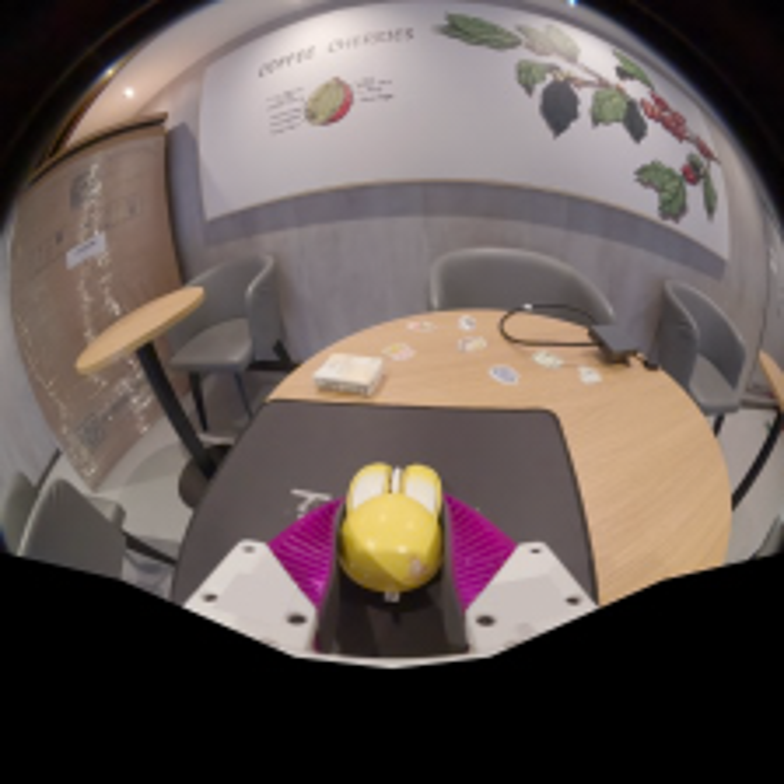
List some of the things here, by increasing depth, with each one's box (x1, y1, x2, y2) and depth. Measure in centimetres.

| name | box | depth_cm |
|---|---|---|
| black desk mat | [172, 402, 595, 654] | 22.2 |
| black power adapter | [588, 326, 640, 364] | 31.5 |
| small paper sticker | [578, 368, 602, 385] | 31.9 |
| white small box | [315, 354, 382, 396] | 32.4 |
| small paper sticker | [490, 364, 518, 385] | 33.4 |
| small paper sticker | [532, 350, 564, 368] | 35.5 |
| small paper sticker | [382, 343, 416, 360] | 38.7 |
| small paper sticker | [458, 336, 486, 354] | 39.1 |
| gray chair | [430, 248, 616, 326] | 100.9 |
| gray chair | [168, 256, 298, 430] | 143.0 |

